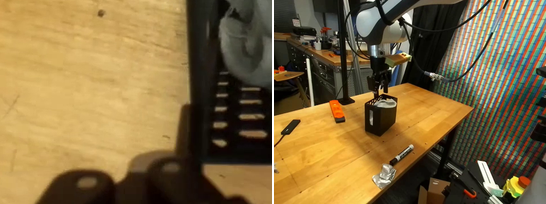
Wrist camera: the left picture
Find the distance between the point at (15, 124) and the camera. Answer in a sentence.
Seen from the camera, the point at (15, 124) lies at a depth of 34.1 centimetres.
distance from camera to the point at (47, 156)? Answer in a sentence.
The distance between the camera and the point at (47, 156) comes out to 34.5 centimetres.
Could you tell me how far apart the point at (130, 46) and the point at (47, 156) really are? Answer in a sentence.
The distance of the point at (130, 46) from the point at (47, 156) is about 9.3 centimetres.
